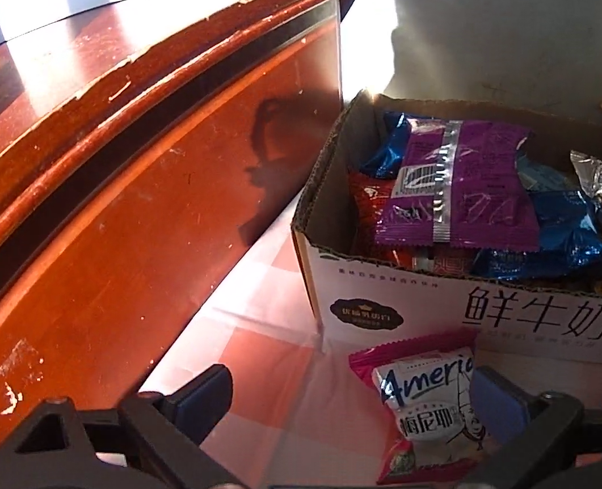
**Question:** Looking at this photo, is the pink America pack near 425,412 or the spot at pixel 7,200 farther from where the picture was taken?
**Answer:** the pink America pack near 425,412

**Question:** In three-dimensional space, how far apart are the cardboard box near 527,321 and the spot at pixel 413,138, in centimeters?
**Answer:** 13.3 cm

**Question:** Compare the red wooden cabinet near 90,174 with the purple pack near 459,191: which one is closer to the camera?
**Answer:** the red wooden cabinet

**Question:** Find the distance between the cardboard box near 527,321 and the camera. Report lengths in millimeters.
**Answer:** 198 mm

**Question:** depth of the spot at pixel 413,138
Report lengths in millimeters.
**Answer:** 258 mm

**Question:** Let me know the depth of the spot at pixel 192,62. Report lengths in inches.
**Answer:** 7.6 in

